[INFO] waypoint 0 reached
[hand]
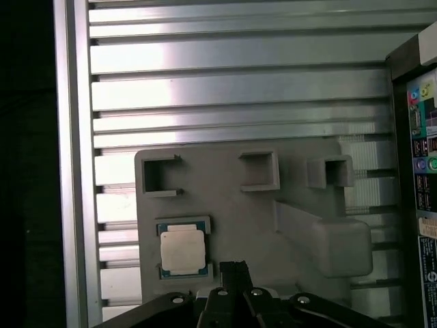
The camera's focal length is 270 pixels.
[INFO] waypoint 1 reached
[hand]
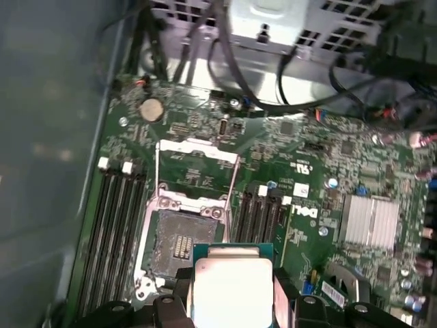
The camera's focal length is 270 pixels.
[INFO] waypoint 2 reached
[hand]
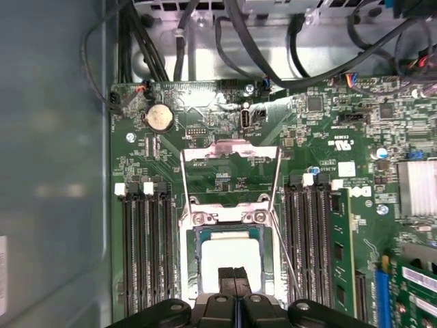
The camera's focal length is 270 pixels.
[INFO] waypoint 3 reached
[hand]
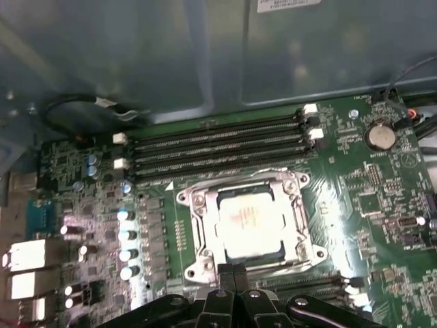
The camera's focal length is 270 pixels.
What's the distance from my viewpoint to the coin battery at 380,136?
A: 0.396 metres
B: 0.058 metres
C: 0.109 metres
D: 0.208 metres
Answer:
D
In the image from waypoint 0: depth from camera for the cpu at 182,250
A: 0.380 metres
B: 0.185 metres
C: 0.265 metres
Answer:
C
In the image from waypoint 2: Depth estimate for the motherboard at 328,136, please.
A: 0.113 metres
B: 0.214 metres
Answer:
B
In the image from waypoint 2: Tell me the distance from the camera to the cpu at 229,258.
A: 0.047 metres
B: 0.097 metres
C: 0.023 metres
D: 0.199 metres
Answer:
D
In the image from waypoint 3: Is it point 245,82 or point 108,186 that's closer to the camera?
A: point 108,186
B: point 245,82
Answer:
B
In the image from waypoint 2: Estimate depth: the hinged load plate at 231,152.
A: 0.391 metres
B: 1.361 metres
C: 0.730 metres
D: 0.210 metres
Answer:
D
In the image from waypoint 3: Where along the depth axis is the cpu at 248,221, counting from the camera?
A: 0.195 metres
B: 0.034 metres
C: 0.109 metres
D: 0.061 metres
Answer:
A
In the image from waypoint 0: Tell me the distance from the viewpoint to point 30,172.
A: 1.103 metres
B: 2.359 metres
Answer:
A
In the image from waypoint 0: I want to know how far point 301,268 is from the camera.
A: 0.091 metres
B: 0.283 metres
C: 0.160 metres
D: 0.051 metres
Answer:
B
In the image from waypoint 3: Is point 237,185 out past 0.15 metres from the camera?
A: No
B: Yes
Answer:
B
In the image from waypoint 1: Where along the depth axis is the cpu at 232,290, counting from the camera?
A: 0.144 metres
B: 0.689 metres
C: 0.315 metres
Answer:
A
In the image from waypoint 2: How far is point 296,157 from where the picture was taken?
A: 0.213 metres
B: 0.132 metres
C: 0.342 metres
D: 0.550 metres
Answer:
A
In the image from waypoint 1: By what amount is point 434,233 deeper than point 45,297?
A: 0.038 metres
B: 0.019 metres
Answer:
A
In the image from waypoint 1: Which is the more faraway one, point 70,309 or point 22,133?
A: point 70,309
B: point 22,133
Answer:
A
